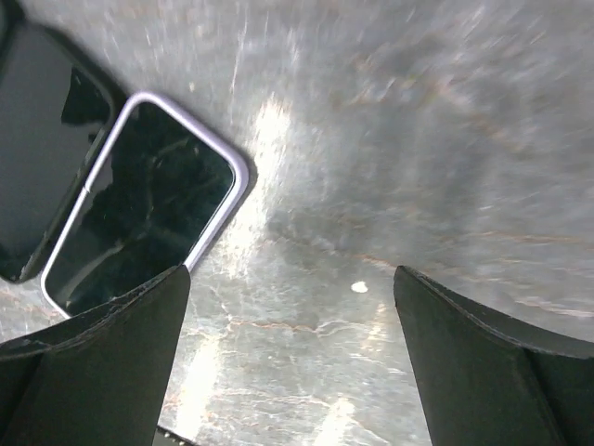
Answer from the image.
<question>How far is the lilac phone at (140, 218) from me, looking through this camera, in inches? Round it. Leave out the unit.</question>
<answer>8</answer>
<question>How far is the surface at (280, 360) from me, looking through this camera, in inches? Round it. Leave out the unit.</question>
<answer>8</answer>
<question>How far is the surface at (23, 130) from me, looking through this camera, in inches? Round it. Leave out the unit.</question>
<answer>8</answer>
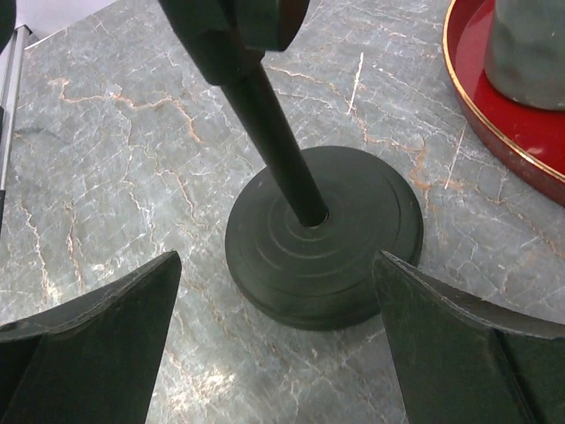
<question>How far is the surface at (389, 138) from me, looking through this camera, in inches? Round it. Leave out the unit.</question>
<answer>9</answer>
<question>How far is the phone stand at (362, 213) from me, looking through this camera, in inches? Round it. Leave out the unit.</question>
<answer>7</answer>
<question>How far is the surface at (197, 162) from me, looking through this camera, in inches? Round it. Leave out the unit.</question>
<answer>10</answer>
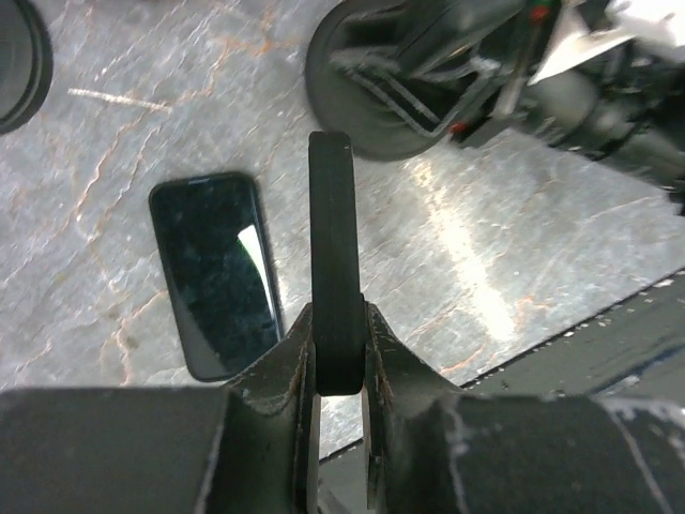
<question>How far is the black phone at (214, 276) from me, looking through this camera, in inches? Round it. Leave out the unit.</question>
<answer>12</answer>
<question>How far is the surface at (348, 61) from me, looking through this camera, in inches? Round it. Leave out the unit.</question>
<answer>10</answer>
<question>How far is the surface at (202, 90) from me, looking through this camera, in inches? Round it. Leave out the unit.</question>
<answer>11</answer>
